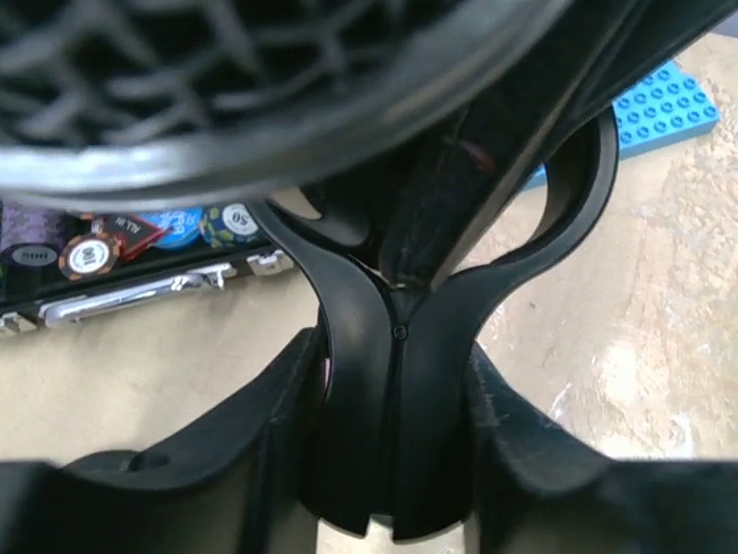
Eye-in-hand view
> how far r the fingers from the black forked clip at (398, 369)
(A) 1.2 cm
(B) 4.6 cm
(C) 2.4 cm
B
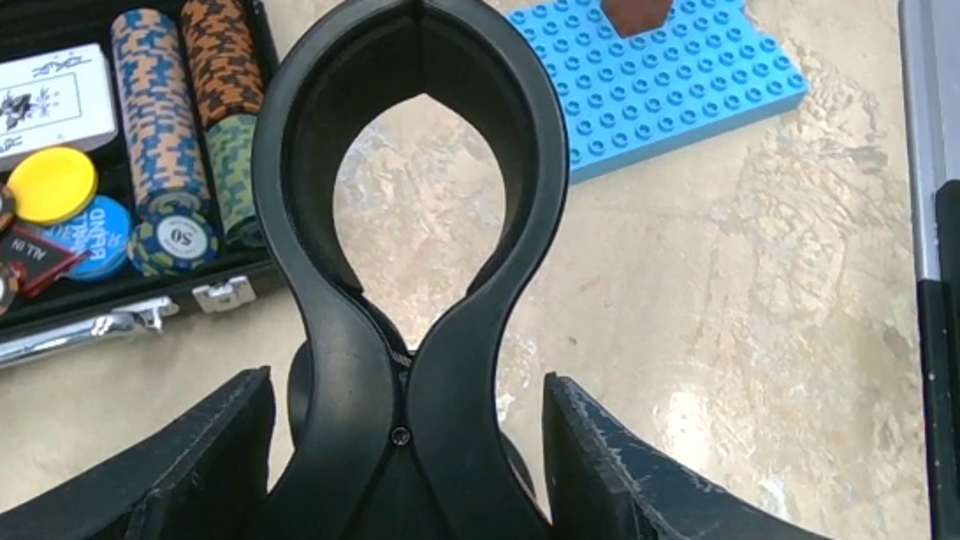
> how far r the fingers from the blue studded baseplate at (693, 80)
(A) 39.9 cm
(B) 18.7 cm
A
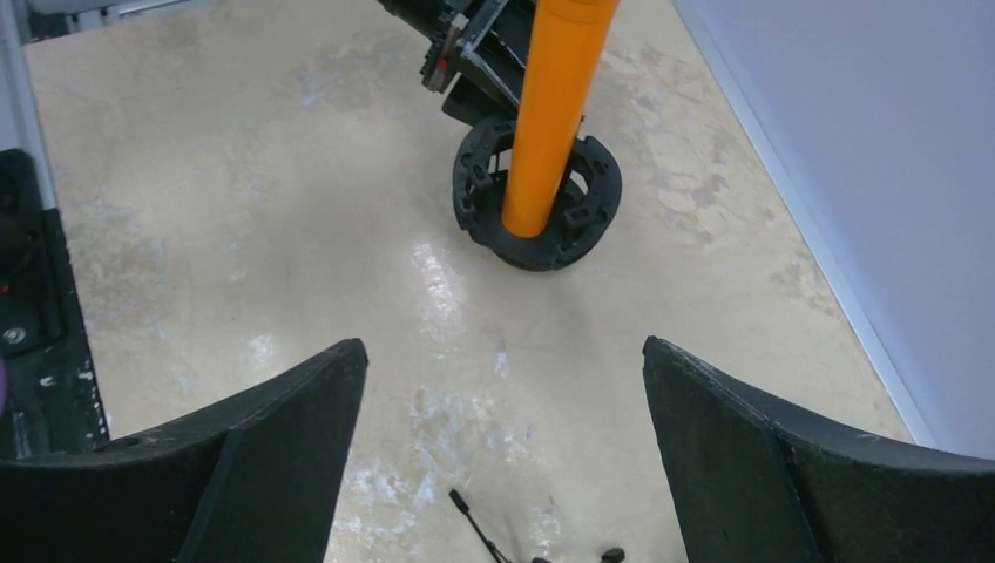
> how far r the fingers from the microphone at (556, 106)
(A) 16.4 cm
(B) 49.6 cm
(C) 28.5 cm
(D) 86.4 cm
A
